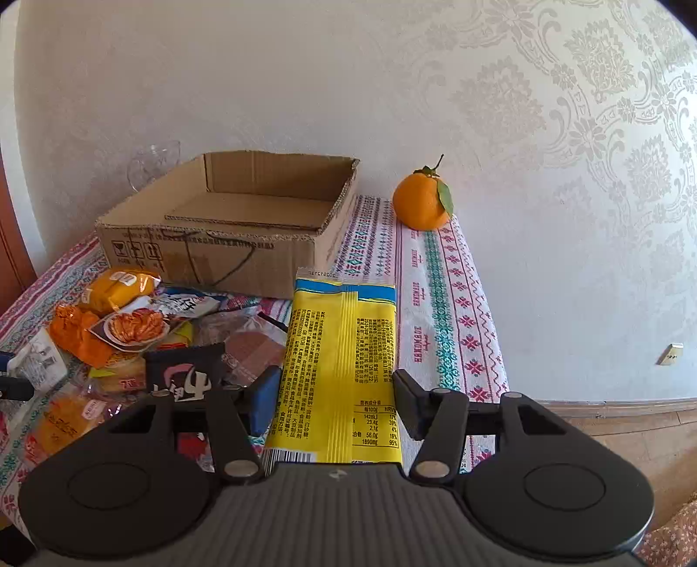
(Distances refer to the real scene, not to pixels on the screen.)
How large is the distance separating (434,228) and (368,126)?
18.9cm

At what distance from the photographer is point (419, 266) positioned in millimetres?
362

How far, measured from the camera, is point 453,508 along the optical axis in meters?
0.04

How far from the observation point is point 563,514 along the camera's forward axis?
3.6cm

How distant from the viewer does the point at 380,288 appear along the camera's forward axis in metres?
0.16

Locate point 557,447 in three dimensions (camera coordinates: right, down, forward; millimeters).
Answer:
(49, 33, 54)

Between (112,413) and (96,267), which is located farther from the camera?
(96,267)

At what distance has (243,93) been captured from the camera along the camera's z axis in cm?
43.2

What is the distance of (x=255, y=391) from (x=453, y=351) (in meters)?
0.20

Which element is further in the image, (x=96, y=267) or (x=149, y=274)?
(x=96, y=267)

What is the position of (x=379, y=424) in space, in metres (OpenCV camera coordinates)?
(0.016, 0.048, 0.118)

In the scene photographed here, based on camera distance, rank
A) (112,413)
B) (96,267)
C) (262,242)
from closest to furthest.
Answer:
(112,413) < (262,242) < (96,267)

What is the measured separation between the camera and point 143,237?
265 millimetres

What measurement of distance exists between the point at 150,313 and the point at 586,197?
2.166 ft

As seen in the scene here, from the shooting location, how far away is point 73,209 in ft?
1.98

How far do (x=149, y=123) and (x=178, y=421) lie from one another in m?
0.62

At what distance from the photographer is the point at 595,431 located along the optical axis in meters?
0.73

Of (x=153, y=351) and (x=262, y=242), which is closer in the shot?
(x=153, y=351)

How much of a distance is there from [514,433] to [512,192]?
1.689 feet

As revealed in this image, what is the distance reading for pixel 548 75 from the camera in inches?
12.99

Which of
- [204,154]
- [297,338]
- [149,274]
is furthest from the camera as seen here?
[204,154]

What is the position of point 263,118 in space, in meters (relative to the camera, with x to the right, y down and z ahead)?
(-0.120, -0.292, 0.457)

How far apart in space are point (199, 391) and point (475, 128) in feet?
1.62
